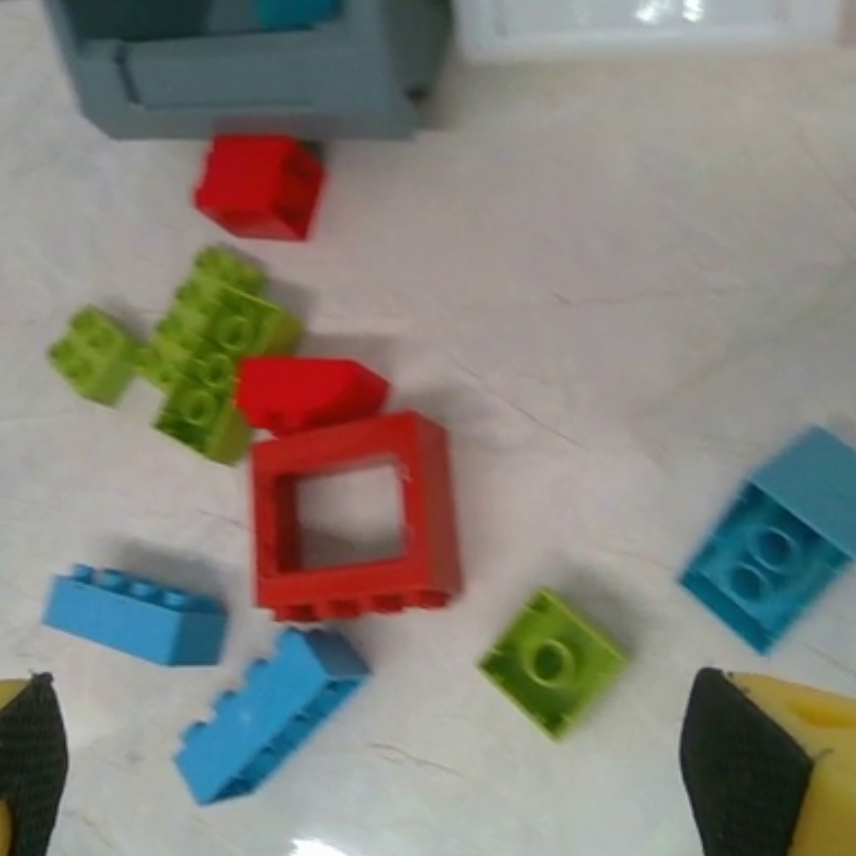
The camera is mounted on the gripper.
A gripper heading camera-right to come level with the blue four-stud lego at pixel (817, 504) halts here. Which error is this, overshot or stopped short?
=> Stopped short
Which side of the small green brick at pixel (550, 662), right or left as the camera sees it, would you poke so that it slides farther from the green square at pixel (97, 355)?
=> Left
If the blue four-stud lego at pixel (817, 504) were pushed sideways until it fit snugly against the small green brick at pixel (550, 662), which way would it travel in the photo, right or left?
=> Left
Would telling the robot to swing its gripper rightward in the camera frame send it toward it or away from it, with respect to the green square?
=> Away from it
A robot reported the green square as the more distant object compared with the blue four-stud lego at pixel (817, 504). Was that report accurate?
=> Yes
